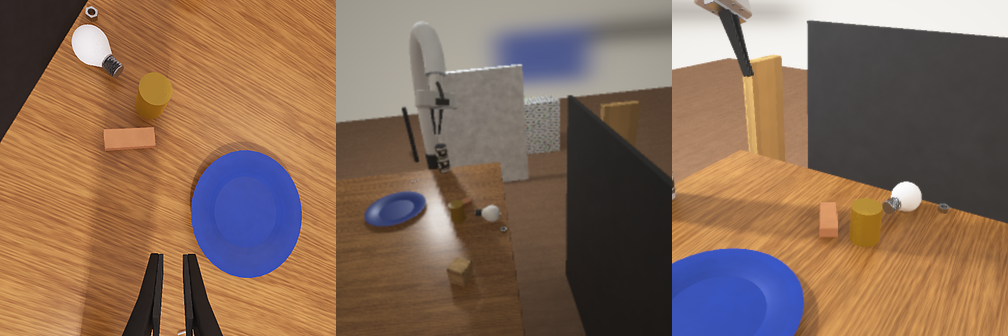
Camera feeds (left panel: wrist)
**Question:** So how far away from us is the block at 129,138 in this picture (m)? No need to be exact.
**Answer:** 0.35 m.

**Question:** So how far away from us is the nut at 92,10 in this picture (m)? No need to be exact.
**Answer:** 0.38 m.

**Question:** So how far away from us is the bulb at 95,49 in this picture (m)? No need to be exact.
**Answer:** 0.33 m.

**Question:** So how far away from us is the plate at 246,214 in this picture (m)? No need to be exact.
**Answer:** 0.41 m.

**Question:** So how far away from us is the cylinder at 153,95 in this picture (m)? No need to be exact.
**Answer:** 0.33 m.

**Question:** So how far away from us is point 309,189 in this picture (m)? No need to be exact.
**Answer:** 0.45 m.

